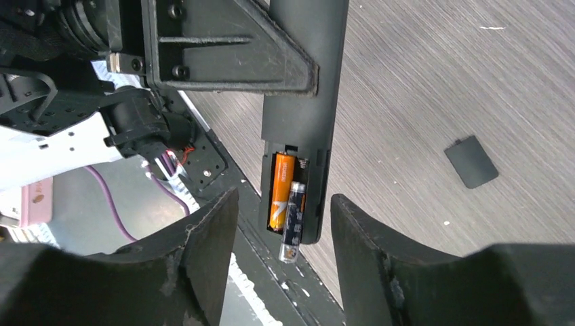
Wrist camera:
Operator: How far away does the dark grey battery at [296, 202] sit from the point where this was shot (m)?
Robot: ~0.156m
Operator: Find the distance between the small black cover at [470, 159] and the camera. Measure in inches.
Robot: ~14.0in
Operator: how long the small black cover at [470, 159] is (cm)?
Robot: ~5.9cm
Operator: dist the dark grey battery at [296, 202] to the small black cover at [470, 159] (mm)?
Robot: ~296mm
